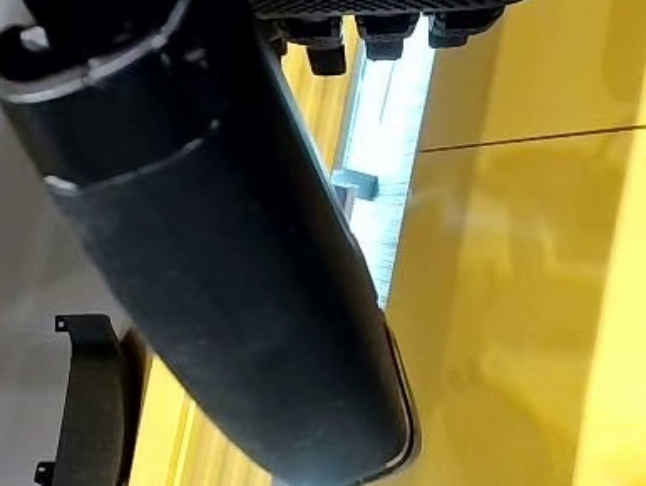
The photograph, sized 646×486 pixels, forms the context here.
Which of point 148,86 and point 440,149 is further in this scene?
point 440,149

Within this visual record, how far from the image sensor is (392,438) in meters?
0.101

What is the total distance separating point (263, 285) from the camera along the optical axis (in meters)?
0.070

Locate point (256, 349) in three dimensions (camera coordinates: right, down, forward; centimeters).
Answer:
(-1.0, 1.5, 7.7)

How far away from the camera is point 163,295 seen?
69 millimetres

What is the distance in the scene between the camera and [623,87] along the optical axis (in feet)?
1.567

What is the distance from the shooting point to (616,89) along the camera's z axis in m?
0.482

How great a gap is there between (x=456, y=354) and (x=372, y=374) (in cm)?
56.9

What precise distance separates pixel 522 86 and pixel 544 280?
0.791 feet

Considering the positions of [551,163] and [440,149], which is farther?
[440,149]

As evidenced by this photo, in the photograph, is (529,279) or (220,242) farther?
(529,279)

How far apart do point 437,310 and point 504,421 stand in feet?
0.542

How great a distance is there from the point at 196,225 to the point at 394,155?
80.0 cm

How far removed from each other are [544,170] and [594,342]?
18.9cm

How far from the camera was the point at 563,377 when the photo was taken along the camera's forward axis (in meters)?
0.486

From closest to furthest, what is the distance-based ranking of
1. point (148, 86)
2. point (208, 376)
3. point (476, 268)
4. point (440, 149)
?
point (148, 86) → point (208, 376) → point (476, 268) → point (440, 149)

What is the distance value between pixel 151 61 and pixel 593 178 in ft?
1.720

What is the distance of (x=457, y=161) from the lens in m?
0.684

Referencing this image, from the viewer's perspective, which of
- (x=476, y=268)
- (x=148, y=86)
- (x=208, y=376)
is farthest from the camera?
(x=476, y=268)

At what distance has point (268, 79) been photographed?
0.060 m

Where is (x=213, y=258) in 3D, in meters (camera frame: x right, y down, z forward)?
(-0.014, 0.002, 0.066)

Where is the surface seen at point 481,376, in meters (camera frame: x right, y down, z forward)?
(0.178, 0.148, 0.581)

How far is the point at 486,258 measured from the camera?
1.979ft
